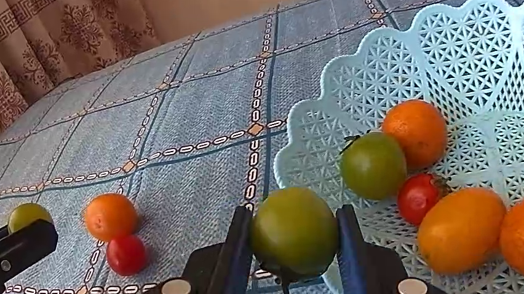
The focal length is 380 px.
Would it be a mistake to describe the small red tomato near (125, 251) as being to the left of the green tomato near (371, 166) in this photo?
no

In a mirrored copy of this image, which would be further right, the green tomato near (371, 166) or the small red tomato near (125, 251)?
the small red tomato

